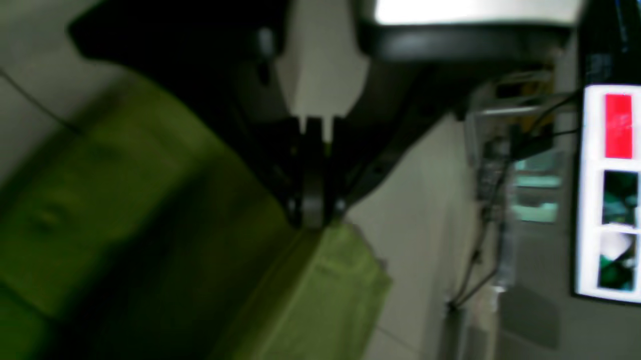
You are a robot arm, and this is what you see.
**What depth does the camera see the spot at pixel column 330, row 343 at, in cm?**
21.3 centimetres.

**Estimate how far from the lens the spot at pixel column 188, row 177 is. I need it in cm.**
12.4 centimetres.

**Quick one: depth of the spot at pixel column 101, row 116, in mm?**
100 millimetres.

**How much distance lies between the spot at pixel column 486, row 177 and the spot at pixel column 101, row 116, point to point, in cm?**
80.3 centimetres.

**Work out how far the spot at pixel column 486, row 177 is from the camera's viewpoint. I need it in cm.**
70.8 centimetres.

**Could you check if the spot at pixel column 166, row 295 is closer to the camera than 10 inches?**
Yes.

